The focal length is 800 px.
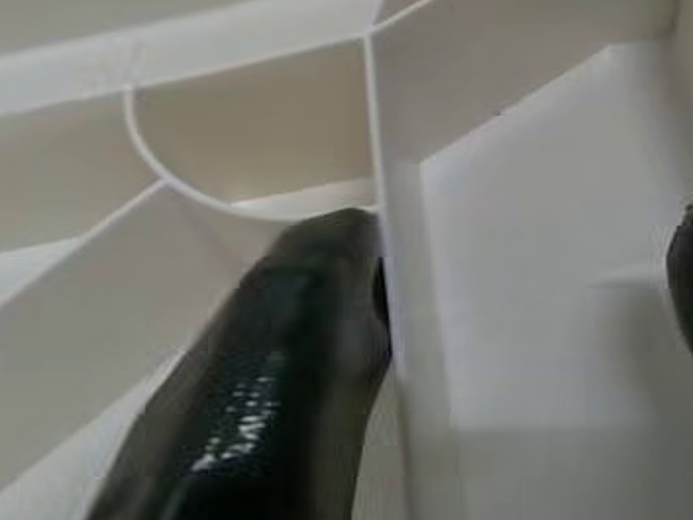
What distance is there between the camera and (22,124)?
0.155 metres

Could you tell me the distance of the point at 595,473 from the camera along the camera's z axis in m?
0.105

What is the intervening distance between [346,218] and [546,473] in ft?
0.143

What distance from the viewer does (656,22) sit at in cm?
12.4

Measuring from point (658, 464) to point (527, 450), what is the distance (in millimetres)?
18

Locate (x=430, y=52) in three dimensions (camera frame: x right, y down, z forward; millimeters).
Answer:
(14, -36, 134)

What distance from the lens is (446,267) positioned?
0.124 m

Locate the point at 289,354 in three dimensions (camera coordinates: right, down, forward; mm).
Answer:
(-5, 8, 68)

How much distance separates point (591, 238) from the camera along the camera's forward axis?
0.388 feet

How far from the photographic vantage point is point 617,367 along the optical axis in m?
0.109

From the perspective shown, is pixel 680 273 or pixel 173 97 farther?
pixel 173 97

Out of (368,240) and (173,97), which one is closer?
(368,240)

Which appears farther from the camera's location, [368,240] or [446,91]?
[446,91]

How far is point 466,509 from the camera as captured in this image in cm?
10.7

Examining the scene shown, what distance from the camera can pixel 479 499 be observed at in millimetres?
108

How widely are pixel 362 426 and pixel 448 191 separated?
5.3cm

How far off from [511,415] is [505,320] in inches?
0.56

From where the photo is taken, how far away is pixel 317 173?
0.454 ft

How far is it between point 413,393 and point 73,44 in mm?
105

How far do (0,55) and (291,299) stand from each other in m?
0.123

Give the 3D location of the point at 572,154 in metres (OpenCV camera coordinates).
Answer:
(0.036, -0.017, 0.124)
